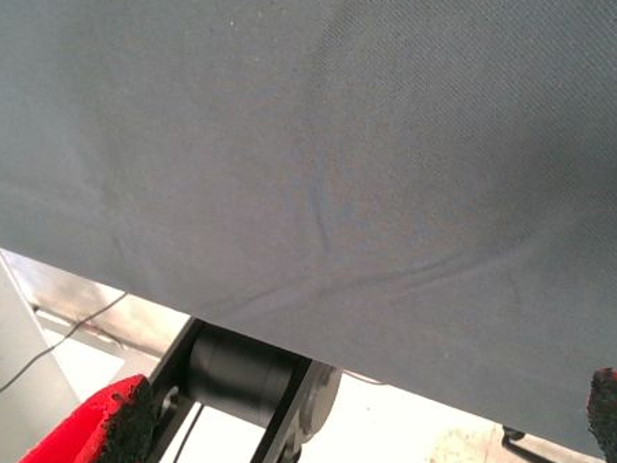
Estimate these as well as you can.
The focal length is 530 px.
whats closer to the camera the surface at (x=254, y=236) or the surface at (x=362, y=142)
surface at (x=362, y=142)
Compare the depth of the surface at (x=359, y=368) and the surface at (x=186, y=345). Which is farther?
surface at (x=186, y=345)
I'm trying to tell which is farther from the camera, the surface at (x=297, y=216) or the surface at (x=223, y=389).
surface at (x=223, y=389)
So how far away from us is the surface at (x=366, y=318) in this picture, in millimetres? No need to be exact. Number only.
242
